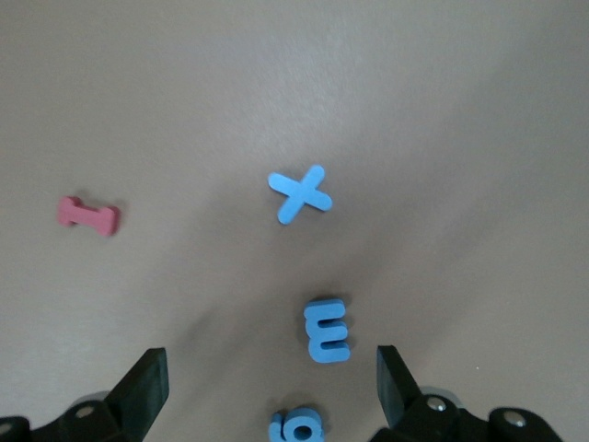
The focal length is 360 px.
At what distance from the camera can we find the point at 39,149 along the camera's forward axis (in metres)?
0.201

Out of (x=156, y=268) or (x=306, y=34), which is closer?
(x=306, y=34)

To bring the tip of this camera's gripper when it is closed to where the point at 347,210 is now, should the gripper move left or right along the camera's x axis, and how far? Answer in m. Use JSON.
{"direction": "right", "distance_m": 0.040}

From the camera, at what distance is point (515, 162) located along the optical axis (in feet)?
0.655

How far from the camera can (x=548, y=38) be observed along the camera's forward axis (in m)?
0.190

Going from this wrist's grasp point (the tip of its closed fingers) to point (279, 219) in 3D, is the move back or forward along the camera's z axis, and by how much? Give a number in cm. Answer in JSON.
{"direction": "forward", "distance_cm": 4.2}

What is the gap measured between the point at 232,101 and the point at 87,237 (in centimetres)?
11.6

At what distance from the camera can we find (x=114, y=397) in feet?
0.372

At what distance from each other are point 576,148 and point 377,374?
16.9 centimetres

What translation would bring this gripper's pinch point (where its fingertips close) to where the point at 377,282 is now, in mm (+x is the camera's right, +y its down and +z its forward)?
(59, -24, 47)

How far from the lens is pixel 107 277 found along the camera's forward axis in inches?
8.35

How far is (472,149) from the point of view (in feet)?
0.653

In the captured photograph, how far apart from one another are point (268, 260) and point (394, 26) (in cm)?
14.6

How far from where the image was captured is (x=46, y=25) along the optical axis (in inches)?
7.51

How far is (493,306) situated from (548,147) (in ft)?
0.316

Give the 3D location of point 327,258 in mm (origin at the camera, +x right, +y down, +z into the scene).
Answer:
(18, 21, 209)

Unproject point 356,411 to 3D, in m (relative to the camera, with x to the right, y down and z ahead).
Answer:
(0.038, 0.119, 0.223)

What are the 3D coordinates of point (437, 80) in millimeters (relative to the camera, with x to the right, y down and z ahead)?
(77, -78, 194)

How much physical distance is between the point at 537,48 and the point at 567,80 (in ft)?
0.081

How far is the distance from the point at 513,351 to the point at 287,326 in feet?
0.458

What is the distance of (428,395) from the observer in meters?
0.110

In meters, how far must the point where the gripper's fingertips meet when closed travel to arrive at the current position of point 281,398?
0.078

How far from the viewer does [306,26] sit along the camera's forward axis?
0.190 metres
